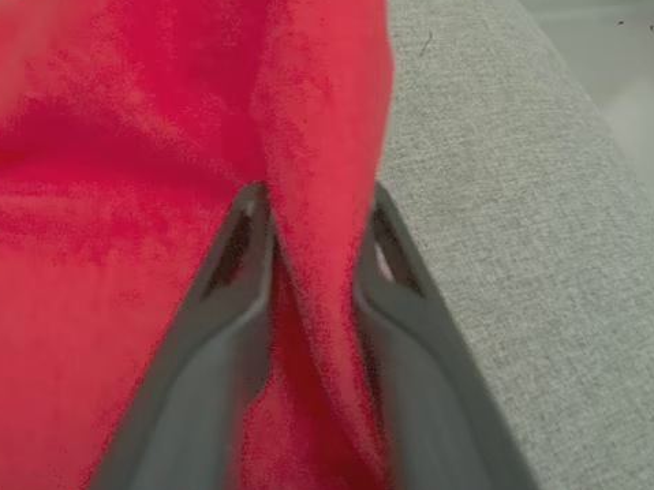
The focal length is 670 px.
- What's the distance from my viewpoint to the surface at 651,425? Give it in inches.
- 8.3 inches
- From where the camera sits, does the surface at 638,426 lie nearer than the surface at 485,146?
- Yes
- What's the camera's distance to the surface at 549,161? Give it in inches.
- 10.0 inches
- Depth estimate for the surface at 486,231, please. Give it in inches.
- 9.0 inches
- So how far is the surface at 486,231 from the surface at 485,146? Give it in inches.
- 1.5 inches
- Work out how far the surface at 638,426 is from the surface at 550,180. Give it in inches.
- 3.4 inches
